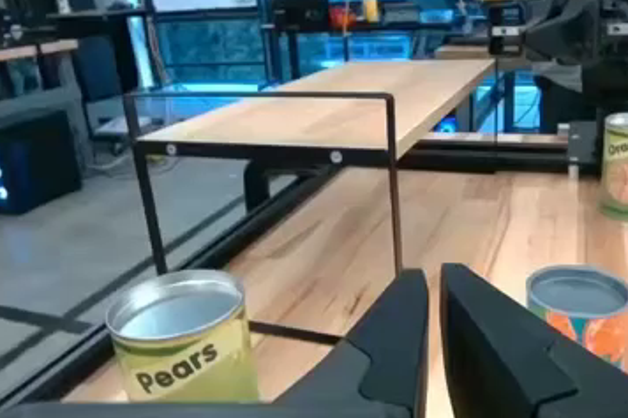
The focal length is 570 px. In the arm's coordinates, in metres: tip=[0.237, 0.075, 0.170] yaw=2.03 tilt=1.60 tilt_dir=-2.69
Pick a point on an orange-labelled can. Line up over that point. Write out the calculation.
Orange-labelled can: pixel (579, 307)
Where the gripper would land: below the image
Error right in the image ≈ 0.105 m
Error up in the image ≈ 0.206 m
Image right, in the arm's axes = (cos(yaw), sin(yaw)) = (cos(2.03), sin(2.03)) = (-0.443, 0.896)
Image up, in the arm's axes = (-sin(yaw), cos(yaw)) = (-0.896, -0.443)
Move = error right × image right + error up × image up = 0.105 × (-0.443, 0.896) + 0.206 × (-0.896, -0.443) = (-0.231, 0.003) m
Goal = tip + move = (0.237, 0.075) + (-0.231, 0.003) = (0.006, 0.078) m
Length of the move = √((-0.231)² + 0.003²) = 0.231 m
Lined up before the move (within 0.02 m)? 0.231 ≥ 0.02, so no
